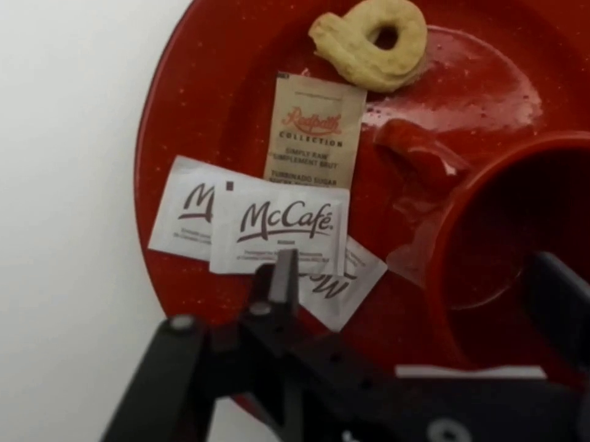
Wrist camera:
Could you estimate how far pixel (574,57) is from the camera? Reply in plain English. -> The camera sees pixel (574,57) at a depth of 0.206 metres.
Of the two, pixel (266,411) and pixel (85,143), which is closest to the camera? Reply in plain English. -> In the depth comparison of pixel (266,411) and pixel (85,143), the closer one is pixel (266,411).
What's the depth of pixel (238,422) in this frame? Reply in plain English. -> Pixel (238,422) appears at a camera distance of 0.227 metres.
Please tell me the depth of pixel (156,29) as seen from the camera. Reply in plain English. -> The range from the camera to pixel (156,29) is 0.209 metres.
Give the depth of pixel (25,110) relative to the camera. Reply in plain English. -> The z-distance from the camera to pixel (25,110) is 0.211 metres.
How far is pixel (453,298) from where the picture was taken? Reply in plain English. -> In this image, the depth of pixel (453,298) is roughly 0.224 metres.
